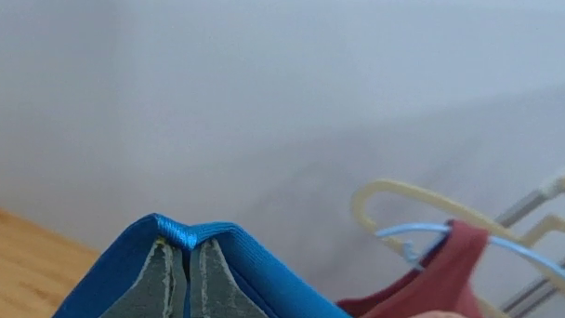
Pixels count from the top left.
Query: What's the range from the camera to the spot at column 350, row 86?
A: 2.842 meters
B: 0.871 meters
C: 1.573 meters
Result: B: 0.871 meters
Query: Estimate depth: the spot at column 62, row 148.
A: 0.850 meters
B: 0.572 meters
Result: A: 0.850 meters
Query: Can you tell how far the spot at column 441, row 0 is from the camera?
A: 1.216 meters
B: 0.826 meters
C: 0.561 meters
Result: B: 0.826 meters
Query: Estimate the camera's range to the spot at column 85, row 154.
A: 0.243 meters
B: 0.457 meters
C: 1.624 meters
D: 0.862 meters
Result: D: 0.862 meters
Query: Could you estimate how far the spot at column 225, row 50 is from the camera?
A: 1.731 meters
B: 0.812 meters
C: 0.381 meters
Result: B: 0.812 meters
